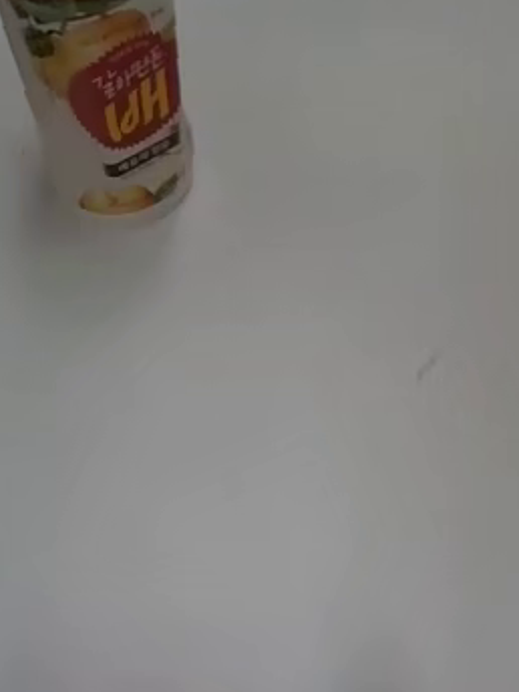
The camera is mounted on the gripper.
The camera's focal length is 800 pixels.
viewer distance to the spot at <351, 184> - 38 centimeters
lens-to-spot at <515, 196> distance - 39 centimeters
the spot at <7, 580> z distance from camera - 30 centimeters
d_depth(the spot at <336, 258>, the spot at <296, 526>) - 5 centimeters
camera-nearest of the spot at <322, 294> and the spot at <489, 23> - The spot at <322, 294>
distance the spot at <322, 294> to the spot at <515, 196> - 11 centimeters
